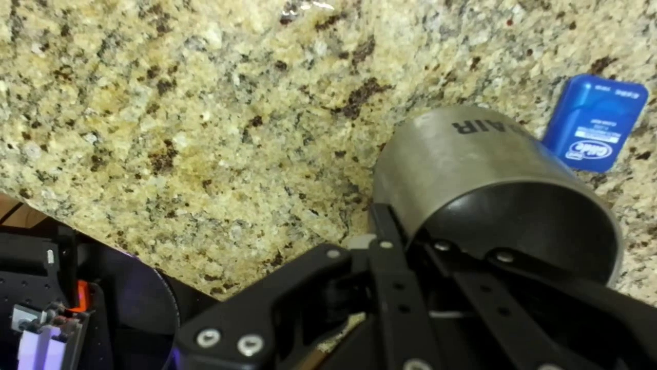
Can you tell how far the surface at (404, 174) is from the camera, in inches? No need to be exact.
That's 6 in.
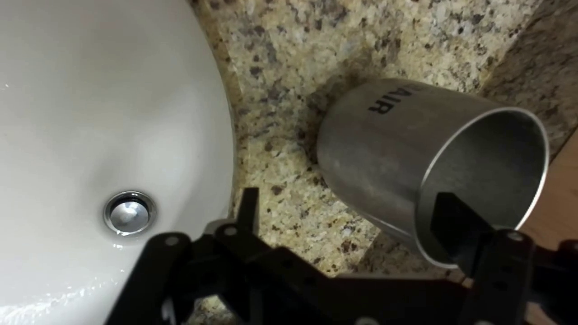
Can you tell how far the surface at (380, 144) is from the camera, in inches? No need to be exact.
That's 6 in.
